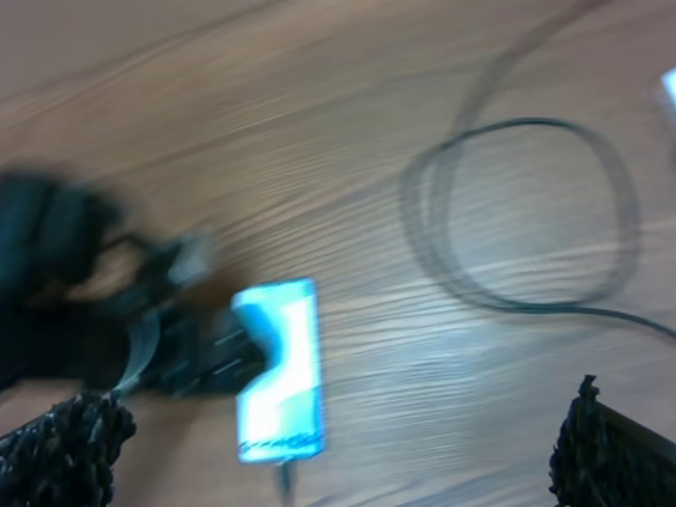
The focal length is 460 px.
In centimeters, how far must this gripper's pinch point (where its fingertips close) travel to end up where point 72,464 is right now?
5.0

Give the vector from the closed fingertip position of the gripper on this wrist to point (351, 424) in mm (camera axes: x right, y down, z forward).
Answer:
(11, 115, 305)

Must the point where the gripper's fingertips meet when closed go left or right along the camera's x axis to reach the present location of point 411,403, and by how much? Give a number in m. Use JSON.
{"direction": "right", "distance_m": 0.063}

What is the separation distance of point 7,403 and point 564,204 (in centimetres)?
59.7

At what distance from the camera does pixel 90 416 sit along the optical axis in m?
0.09

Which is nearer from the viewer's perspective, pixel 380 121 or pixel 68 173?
pixel 380 121

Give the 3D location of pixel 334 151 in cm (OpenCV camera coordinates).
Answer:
(-0.3, -10.6, 47.7)

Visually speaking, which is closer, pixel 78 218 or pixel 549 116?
pixel 78 218

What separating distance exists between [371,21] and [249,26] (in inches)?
5.92

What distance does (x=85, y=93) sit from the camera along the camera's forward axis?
1.930 feet

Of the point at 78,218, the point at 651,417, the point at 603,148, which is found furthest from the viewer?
the point at 603,148

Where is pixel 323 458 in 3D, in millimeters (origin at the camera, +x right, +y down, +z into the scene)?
(-13, 179, 399)

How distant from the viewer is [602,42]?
17.16 inches

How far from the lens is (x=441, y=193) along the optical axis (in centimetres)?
43.6

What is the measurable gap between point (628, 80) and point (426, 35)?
20.3 cm

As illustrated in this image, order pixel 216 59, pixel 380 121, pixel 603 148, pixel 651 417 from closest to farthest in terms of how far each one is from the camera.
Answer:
pixel 651 417
pixel 603 148
pixel 380 121
pixel 216 59

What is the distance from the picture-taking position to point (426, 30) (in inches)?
19.23

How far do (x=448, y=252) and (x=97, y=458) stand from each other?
366 millimetres

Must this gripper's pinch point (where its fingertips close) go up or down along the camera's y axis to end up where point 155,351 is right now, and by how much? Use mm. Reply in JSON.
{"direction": "down", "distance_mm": 34}

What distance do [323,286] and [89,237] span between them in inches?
8.63

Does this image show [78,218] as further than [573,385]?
No

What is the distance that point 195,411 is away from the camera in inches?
17.23

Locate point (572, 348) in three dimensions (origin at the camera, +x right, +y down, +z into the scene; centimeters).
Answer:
(19.4, 7.9, 37.4)

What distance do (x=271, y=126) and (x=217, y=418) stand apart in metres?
0.31

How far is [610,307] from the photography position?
37.5 cm

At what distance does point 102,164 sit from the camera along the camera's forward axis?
0.55 m

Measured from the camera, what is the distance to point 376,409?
399 millimetres
